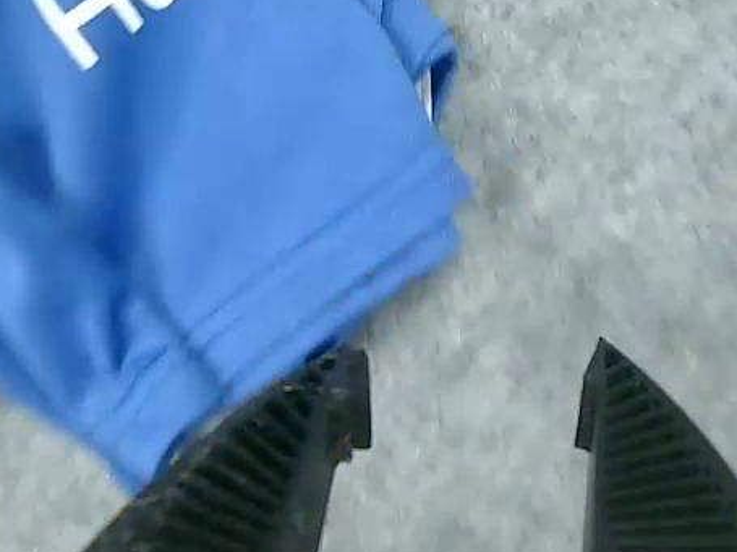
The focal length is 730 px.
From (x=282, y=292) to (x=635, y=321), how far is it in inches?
4.46

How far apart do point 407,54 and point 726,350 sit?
0.143m

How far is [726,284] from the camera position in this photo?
0.231m

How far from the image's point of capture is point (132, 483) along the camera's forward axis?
0.229m

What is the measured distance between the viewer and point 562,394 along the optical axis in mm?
238

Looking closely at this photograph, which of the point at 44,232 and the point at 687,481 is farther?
the point at 44,232

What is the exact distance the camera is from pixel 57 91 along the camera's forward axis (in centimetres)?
19.3

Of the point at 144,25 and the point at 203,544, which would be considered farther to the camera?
the point at 144,25

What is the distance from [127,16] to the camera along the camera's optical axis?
0.190 metres

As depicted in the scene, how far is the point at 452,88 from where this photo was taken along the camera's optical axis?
21.0 cm

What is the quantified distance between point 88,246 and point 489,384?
0.126 m

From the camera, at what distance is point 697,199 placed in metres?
0.223

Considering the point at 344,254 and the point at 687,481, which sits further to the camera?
the point at 344,254

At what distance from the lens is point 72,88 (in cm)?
19.2

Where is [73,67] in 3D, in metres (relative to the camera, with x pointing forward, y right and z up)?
(0.191, -0.074, 0.053)

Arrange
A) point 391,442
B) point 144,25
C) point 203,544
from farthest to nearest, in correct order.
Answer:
point 391,442 > point 144,25 > point 203,544

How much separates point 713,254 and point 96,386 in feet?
0.621

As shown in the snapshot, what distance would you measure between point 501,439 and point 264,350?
8.6 centimetres

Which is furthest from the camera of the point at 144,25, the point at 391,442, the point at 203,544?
the point at 391,442

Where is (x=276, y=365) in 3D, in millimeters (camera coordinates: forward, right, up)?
(211, -26, -25)

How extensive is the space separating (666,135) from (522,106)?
0.150 feet

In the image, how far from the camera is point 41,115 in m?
0.197

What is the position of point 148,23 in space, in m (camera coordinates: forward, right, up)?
(0.191, -0.056, 0.064)
